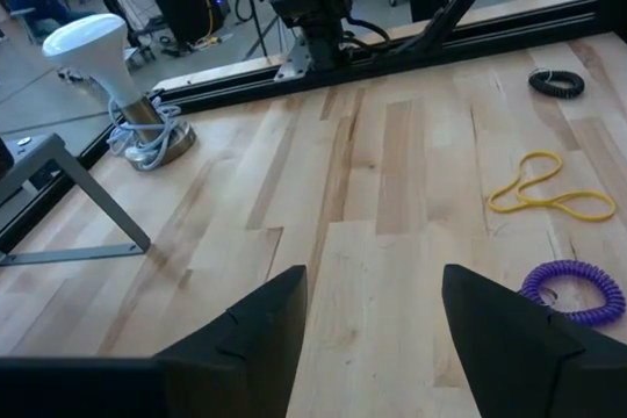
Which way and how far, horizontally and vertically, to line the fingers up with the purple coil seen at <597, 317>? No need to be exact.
Right 14 centimeters, down 7 centimeters.
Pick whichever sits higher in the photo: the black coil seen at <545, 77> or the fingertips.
The black coil seen at <545, 77>.
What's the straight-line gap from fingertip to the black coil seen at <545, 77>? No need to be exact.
40 centimeters.
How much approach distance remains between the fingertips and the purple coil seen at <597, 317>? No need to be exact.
9 centimeters.
